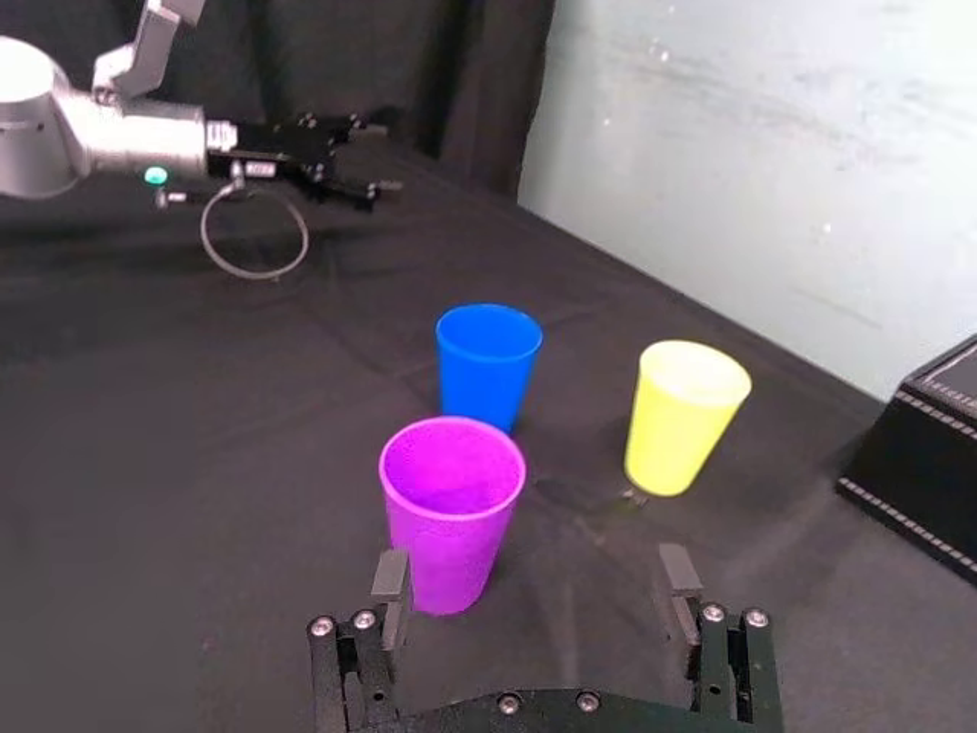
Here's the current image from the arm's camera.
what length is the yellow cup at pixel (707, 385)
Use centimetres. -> roughly 9.7 centimetres
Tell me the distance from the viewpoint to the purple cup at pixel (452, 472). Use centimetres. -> roughly 30.9 centimetres
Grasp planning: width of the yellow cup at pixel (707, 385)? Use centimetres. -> roughly 5.5 centimetres
